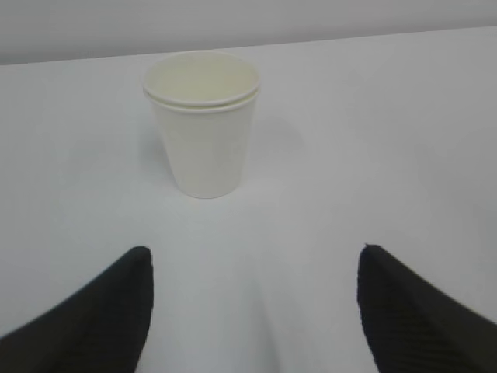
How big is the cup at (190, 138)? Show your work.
Real span ≈ 10.0 cm
Opposite edges: (180, 189), (208, 51)
Apparent span = √((208 − 180)² + (189 − 51)²) = 141 px
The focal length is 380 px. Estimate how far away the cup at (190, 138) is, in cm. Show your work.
Depth = focal length × real span ÷ apparent span = 380 × 10.0 ÷ 141 = 27.0 cm
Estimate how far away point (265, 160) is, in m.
0.312
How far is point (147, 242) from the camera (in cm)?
24.7
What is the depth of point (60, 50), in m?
0.450
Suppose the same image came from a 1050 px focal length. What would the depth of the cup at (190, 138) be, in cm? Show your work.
Depth = focal length × real span ÷ apparent span = 1050 × 10.0 ÷ 141 = 74.5 cm
